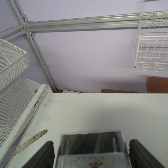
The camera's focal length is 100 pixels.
- How far are the tips of the gripper jaws from the silver-grey square clock at (92,149), in mm?
- 14 millimeters.
